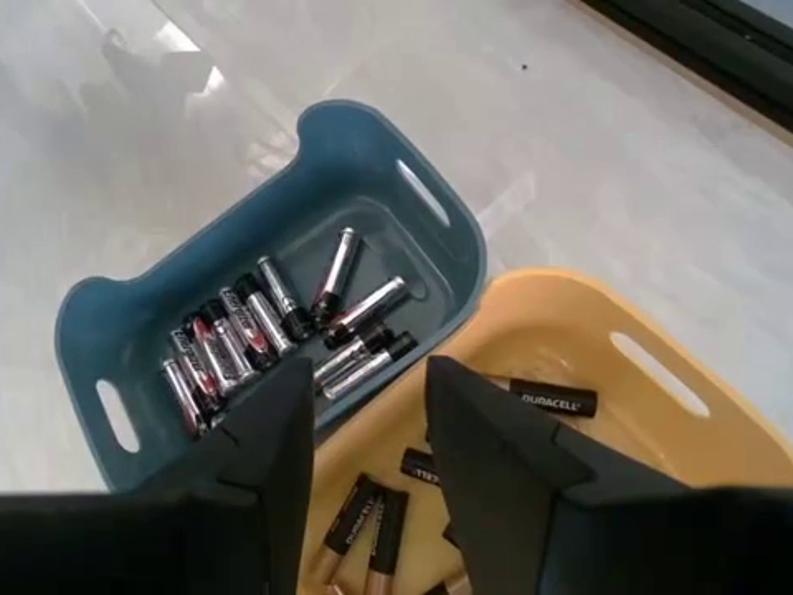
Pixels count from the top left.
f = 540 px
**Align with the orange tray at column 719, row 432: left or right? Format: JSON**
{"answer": "right"}

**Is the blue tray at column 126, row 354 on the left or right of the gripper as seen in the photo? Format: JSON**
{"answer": "left"}

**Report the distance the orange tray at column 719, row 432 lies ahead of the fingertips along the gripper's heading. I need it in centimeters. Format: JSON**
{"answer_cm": 3.2}

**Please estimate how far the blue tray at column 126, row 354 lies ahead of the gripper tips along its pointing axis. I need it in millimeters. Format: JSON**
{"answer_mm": 118}

